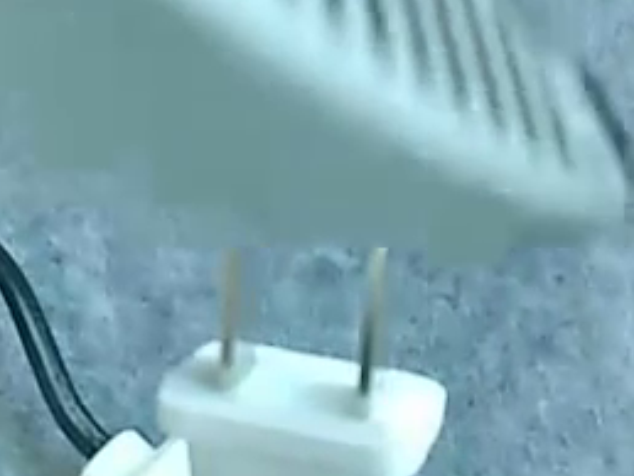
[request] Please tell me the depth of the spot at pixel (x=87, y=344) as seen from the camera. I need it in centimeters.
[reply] 19.4 centimetres.
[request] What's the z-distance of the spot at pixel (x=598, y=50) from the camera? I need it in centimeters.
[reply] 21.2 centimetres.
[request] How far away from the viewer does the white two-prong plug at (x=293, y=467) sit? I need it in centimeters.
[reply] 10.3 centimetres.
